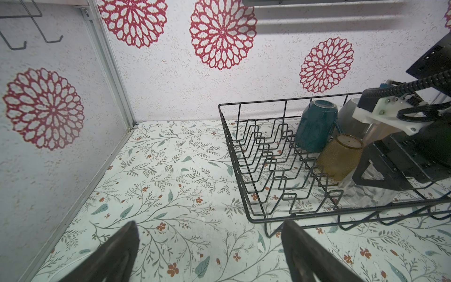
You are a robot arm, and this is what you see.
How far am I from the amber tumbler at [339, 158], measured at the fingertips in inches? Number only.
14.1
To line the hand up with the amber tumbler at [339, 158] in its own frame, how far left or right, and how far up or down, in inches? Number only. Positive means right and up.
[10.5, -3.8]
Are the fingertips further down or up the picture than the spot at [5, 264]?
up
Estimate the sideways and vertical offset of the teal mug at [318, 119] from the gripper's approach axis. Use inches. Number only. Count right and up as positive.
[9.8, -1.6]
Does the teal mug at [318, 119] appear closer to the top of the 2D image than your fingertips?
yes
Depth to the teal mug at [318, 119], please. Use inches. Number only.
14.9
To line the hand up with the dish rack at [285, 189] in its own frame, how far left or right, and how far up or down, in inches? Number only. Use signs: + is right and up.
[6.3, -6.5]
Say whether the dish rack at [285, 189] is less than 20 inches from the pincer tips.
yes
